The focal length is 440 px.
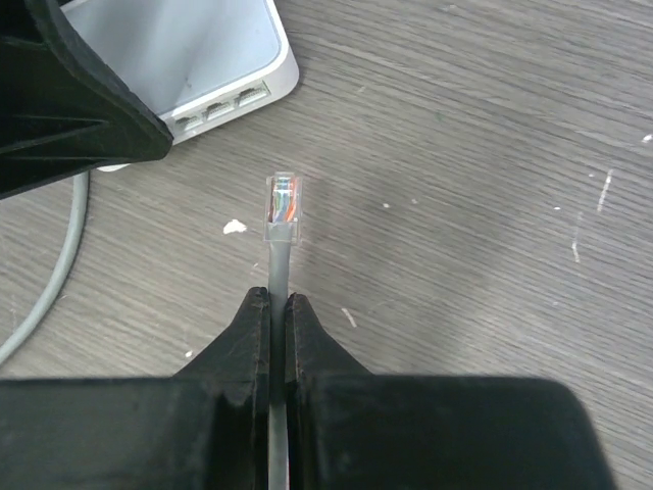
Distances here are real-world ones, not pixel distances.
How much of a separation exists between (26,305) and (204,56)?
15.2 cm

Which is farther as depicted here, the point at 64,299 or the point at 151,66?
the point at 64,299

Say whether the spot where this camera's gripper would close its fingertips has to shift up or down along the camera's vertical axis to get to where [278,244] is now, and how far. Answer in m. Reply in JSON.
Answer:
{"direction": "up", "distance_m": 0.020}

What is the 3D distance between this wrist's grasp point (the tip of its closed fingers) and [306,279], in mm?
48

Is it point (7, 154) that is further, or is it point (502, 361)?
point (502, 361)

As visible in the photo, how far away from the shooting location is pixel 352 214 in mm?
193

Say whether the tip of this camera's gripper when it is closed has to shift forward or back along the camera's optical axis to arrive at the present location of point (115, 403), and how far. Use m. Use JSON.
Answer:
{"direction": "back", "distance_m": 0.116}

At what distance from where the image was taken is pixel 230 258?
7.80 inches

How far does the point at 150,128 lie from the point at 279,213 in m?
0.065

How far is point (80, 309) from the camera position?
0.673ft

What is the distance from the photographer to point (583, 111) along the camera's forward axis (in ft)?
0.607

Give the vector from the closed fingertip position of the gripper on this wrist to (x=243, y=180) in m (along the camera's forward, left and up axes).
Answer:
(0.049, 0.022, 0.049)

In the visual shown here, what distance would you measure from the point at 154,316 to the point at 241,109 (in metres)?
0.103

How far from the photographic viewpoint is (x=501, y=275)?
0.619ft

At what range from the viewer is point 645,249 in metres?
0.184

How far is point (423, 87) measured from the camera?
19.0 centimetres

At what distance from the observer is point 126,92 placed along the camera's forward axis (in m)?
0.140

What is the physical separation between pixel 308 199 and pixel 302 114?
0.037 meters

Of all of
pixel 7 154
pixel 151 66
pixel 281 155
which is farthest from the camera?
pixel 281 155

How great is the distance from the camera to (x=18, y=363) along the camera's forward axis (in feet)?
0.684

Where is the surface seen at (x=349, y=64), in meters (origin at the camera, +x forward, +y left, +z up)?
(0.192, -0.009, 0.078)

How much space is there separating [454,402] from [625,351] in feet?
0.620

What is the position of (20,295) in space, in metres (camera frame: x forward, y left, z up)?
(0.208, 0.154, -0.025)

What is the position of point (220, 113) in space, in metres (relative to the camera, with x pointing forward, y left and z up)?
(0.181, 0.044, 0.054)

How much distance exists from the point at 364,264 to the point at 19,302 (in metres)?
0.172

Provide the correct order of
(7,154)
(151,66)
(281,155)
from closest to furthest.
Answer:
(7,154) < (151,66) < (281,155)

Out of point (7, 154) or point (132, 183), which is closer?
point (7, 154)
